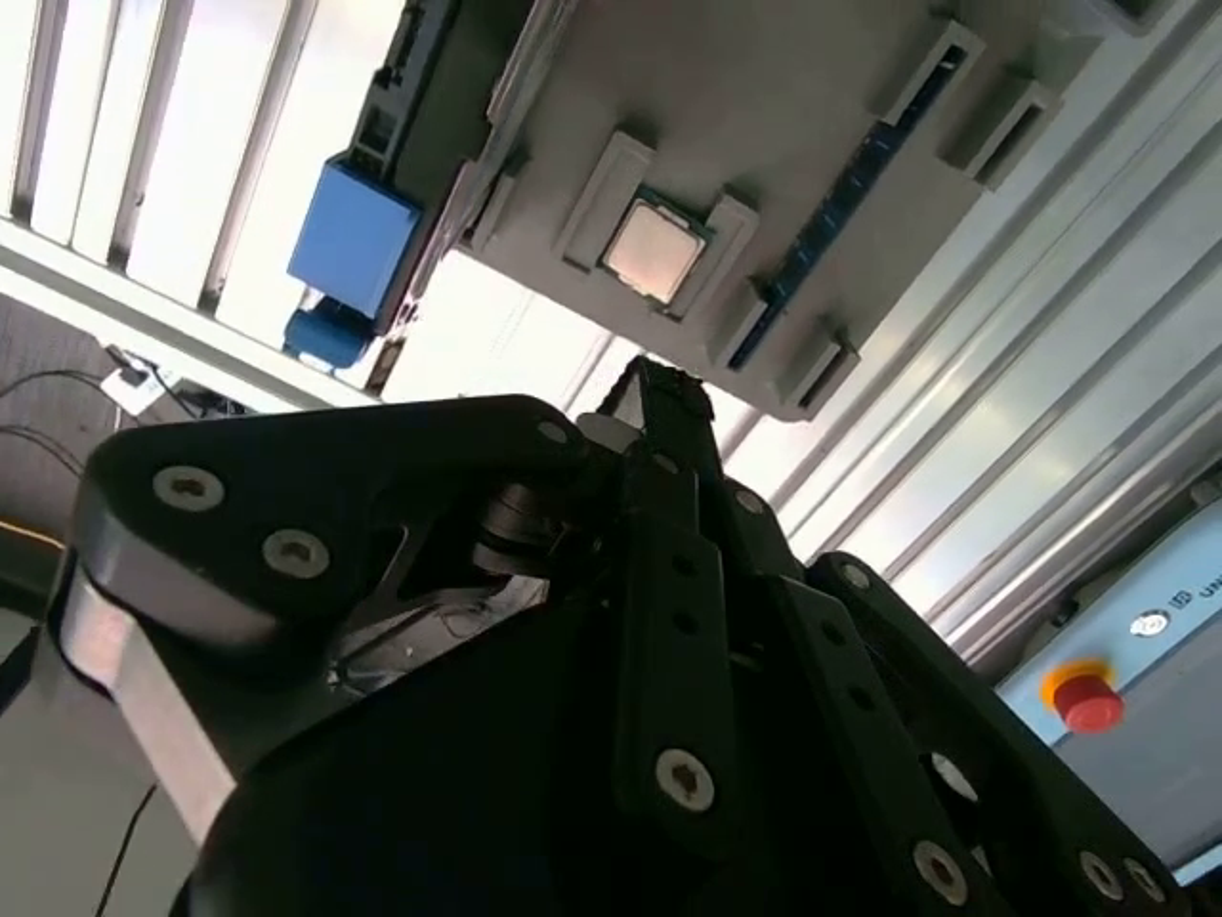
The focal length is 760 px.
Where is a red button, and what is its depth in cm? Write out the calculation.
Location: (1089, 705)
Opposite edges: (1089, 675), (1089, 732)
Span in pixels = 732 - 675 = 57 px
True span ~ 2.9 cm
Depth = focal length * true span / span in pixels = 760 * 2.9 / 57 = 38.7 cm
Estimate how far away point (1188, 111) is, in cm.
28.5
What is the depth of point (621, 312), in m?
0.322
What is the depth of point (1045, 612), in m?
0.412
